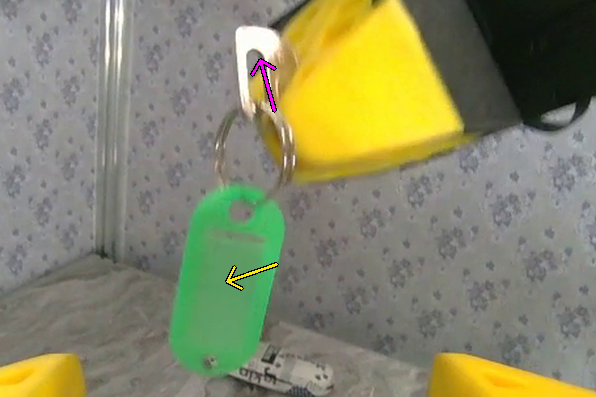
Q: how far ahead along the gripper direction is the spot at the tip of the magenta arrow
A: That'd be 5.3 cm.
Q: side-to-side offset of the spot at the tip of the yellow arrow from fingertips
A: I'd say 0.7 cm to the left.
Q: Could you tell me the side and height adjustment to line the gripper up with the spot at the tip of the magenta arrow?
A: I'd say 0.1 cm to the right and 4.7 cm up.
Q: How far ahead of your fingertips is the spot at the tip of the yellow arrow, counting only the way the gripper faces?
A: Around 2.9 cm forward.
